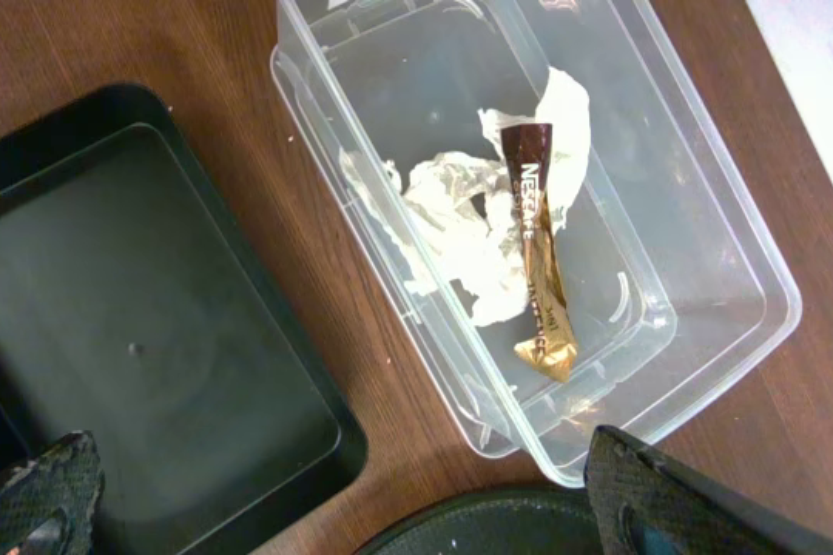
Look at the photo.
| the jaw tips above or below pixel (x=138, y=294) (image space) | below |
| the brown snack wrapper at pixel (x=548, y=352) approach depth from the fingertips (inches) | 8.3 |
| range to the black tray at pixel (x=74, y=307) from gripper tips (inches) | 10.8 |
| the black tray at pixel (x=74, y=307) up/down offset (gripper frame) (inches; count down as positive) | 3.1 |
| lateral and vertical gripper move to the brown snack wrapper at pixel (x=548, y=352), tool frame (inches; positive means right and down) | 5.3, 4.8 |
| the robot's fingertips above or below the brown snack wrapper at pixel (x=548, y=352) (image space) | below |
